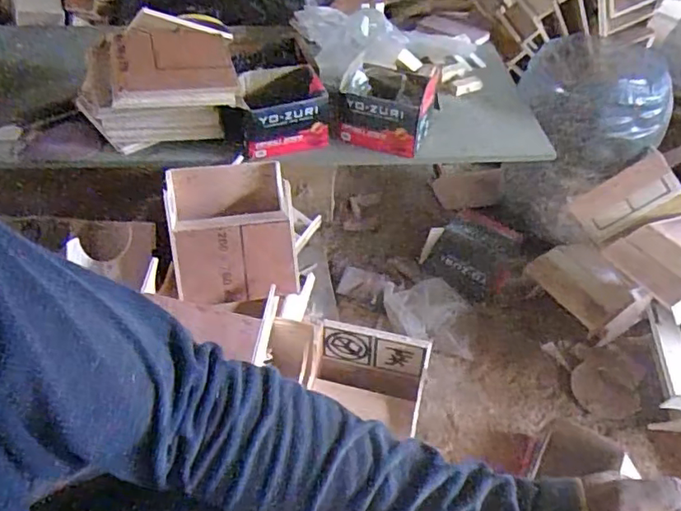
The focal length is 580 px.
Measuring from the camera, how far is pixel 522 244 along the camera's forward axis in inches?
37.16

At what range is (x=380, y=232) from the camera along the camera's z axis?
1077mm

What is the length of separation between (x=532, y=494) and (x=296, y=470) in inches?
5.83

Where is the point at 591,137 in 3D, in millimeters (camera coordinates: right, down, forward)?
(378, -178, 869)

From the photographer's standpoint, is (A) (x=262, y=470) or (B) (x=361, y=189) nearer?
(A) (x=262, y=470)

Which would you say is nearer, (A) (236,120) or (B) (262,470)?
(B) (262,470)

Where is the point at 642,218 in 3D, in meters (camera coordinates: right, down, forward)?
(0.434, -0.053, 0.830)

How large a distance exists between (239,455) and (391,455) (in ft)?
0.314

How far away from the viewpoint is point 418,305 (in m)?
0.891

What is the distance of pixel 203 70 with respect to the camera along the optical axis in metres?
0.759

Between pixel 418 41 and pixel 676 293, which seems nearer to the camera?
pixel 676 293

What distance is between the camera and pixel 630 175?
2.658ft

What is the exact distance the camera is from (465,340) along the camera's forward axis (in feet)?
2.908

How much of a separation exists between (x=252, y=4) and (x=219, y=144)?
907 millimetres

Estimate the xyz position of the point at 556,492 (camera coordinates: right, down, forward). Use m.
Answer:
(0.133, 0.146, 0.356)

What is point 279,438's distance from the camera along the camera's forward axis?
365mm

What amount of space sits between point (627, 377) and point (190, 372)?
72.4cm

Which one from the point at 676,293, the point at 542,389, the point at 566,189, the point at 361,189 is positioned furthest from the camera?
the point at 361,189

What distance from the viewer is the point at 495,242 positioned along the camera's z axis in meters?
0.947

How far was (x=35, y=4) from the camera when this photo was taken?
4.226 feet

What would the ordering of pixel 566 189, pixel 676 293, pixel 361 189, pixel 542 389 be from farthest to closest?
pixel 361 189, pixel 566 189, pixel 542 389, pixel 676 293

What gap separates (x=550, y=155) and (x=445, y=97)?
0.664 feet

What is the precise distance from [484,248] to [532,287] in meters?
0.098
